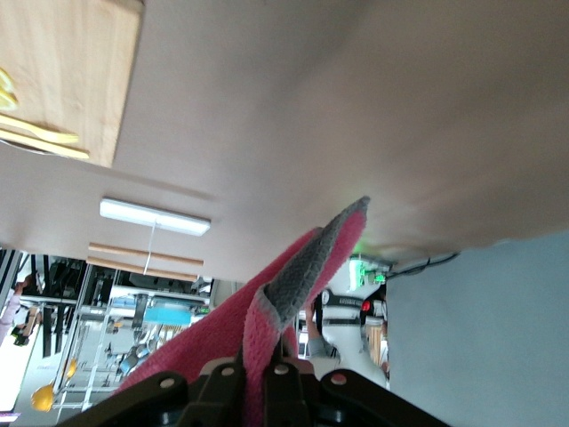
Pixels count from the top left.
Pixel (162, 177) — depth? Give it in cm. Roughly is fine.

61 centimetres

How far is pixel (162, 177) located from pixel (109, 216)? Give it in cm. Roughly is fine.

29 centimetres

What's the camera's distance to pixel (380, 395)? Give it in cm. Roughly is fine.

10 centimetres

Report the depth value at pixel (289, 264). Give it in cm. Roughly is fine.

16 centimetres

Can you tell how far pixel (109, 216) is from the camera? Give it in cm. Roughly is fine.

81 centimetres

I want to know how far pixel (386, 15) is from the camera. Give it in cm. Roughly is fine.

29 centimetres

Range to pixel (358, 54)? Give it in cm. Roughly is fine.

33 centimetres

